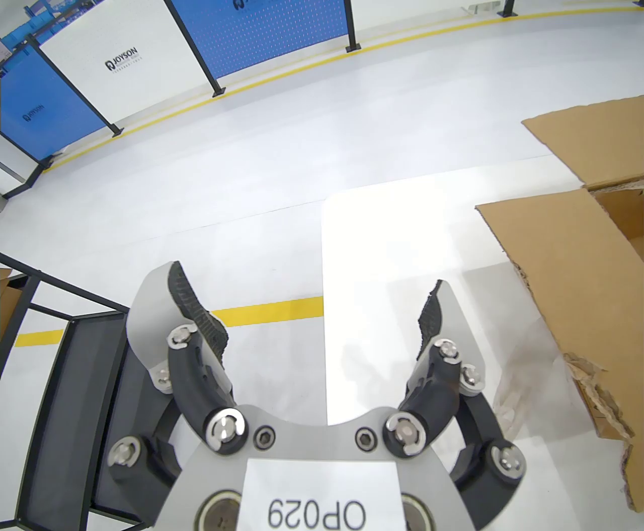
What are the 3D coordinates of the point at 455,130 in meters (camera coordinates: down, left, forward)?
(-0.828, -0.846, 1.373)

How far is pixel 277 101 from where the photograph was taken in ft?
6.59

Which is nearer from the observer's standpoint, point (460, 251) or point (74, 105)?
point (460, 251)

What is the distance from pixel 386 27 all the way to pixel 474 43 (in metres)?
0.79

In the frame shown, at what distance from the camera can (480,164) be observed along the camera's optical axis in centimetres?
123.1

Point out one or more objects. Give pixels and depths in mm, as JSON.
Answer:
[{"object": "black metal frame rack", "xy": [66, 377], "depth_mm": 826}]

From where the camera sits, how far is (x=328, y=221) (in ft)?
1.55

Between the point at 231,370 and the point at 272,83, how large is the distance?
2.49 meters

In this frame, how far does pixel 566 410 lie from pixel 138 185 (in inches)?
101.17

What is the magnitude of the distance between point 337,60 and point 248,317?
2404 mm

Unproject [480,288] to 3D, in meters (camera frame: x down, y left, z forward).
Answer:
(0.025, -0.248, 0.347)

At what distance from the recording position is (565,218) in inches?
7.83

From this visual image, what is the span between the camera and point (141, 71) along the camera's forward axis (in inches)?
86.50

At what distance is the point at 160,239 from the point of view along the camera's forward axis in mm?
1556

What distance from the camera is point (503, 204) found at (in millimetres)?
212

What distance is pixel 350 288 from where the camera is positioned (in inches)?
15.69

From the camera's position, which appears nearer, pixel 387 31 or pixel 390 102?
pixel 390 102
